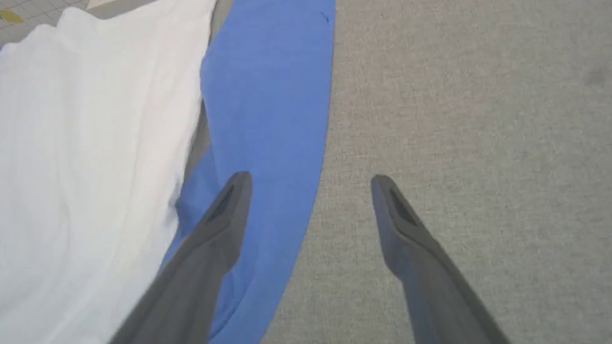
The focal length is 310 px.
Question: How far is the point at (274, 138) from the point at (139, 184), in centimetres?
Answer: Approx. 11 cm.

Question: what's the real distance the point at (358, 251) to the point at (429, 60)
[centimetres]
Answer: Approx. 16 cm.

Question: Along the viewing direction, how far away is the point at (358, 251), in centimetres?
Answer: Approx. 19 cm.

Question: Estimate the camera's range to the point at (87, 256). [centimetres]
Answer: Approx. 22 cm.

